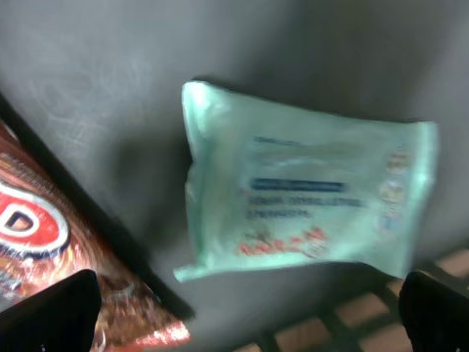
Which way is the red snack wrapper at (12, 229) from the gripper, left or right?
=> left
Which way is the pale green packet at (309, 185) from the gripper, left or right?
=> right
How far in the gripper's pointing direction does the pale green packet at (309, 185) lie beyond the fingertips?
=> 5.5 centimetres
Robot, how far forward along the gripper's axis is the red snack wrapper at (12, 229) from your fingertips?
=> 2.0 centimetres
